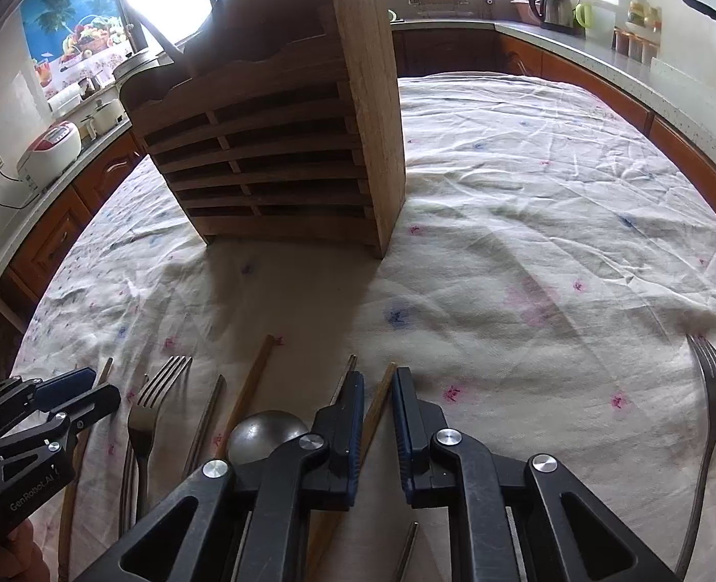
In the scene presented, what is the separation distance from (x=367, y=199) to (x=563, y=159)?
18.8 cm

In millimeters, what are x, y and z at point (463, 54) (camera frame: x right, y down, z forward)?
(389, -921, 911)

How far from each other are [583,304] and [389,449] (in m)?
0.115

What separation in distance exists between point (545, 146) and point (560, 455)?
24.7 centimetres

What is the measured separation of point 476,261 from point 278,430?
126mm

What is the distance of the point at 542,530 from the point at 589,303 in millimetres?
124

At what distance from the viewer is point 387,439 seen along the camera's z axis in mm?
112

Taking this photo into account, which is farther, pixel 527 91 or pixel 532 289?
pixel 527 91

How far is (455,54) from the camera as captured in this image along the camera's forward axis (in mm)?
920

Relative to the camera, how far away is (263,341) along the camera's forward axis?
15.2 cm

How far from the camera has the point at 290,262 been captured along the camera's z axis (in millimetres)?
183

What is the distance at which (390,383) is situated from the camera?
12.7cm

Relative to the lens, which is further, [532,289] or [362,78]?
[532,289]

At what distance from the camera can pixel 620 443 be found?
0.274 ft

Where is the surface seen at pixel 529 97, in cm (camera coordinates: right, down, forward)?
(21.2, -24.7, 29.8)

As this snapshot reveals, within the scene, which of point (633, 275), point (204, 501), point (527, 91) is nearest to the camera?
point (204, 501)

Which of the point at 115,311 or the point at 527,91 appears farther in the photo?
the point at 527,91

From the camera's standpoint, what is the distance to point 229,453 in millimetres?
114

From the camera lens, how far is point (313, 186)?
5.86 inches

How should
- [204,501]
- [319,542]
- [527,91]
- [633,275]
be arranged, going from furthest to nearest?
[527,91]
[633,275]
[319,542]
[204,501]

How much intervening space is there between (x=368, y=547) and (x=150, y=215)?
34.4 centimetres

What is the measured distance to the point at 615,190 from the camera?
0.563 feet

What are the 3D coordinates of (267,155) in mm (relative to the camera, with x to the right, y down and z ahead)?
(-46, -67, 142)
